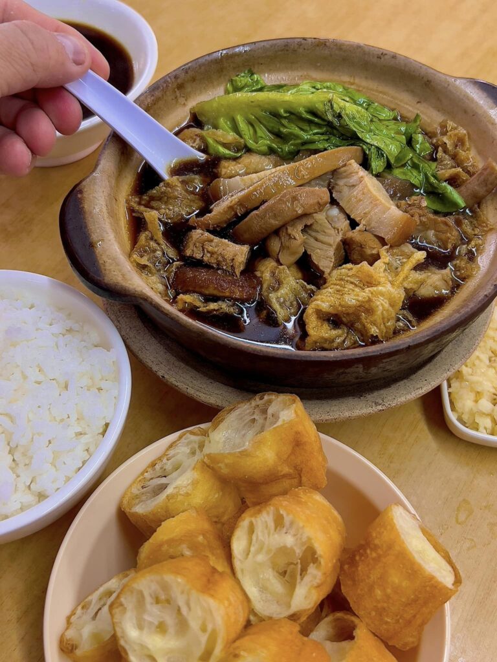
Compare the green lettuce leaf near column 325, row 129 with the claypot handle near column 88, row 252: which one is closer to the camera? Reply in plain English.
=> The claypot handle is nearer the lens.
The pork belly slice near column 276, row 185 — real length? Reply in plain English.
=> It's about 0.091 m long.
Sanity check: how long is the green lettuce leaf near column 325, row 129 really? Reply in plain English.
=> Roughly 0.152 m.
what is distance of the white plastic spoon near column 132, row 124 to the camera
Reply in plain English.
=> It's about 0.388 m away.
